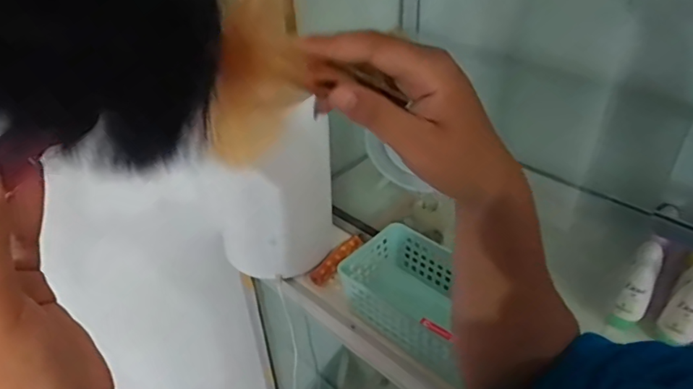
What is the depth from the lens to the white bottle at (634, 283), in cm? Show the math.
Opposite edges: (659, 237), (621, 328)
Real span parallel to the image plane ~ 12.7 cm
Apparent span = sqrt((659 - 621)**2 + (328 - 237)**2) = 99 px
Focal length ~ 490 px
Distance = focal length * real span / apparent span = 490 * 12.7 / 99 = 62.9 cm
